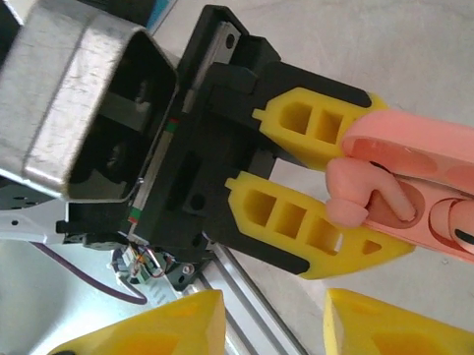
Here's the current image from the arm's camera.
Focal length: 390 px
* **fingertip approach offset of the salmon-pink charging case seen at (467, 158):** 2.2 cm
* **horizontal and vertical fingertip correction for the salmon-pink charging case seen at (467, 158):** right 5.0 cm and up 3.0 cm
